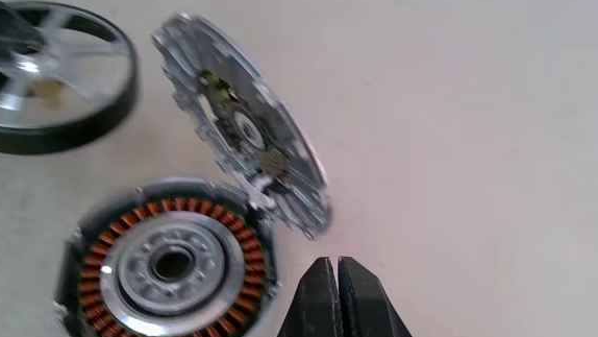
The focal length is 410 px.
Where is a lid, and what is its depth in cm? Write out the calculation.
Pixel: (253, 135)
Edge pixels: (171, 18), (319, 233)
Apparent size = sqrt((319 - 171)**2 + (233 - 18)**2) = 261 px
Physical size ~ 8.5 cm
Distance = focal length * physical size / apparent size = 410 * 8.5 / 261 = 13.4 cm
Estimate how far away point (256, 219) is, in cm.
18.3
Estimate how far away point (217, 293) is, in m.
0.164
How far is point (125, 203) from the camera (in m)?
0.185
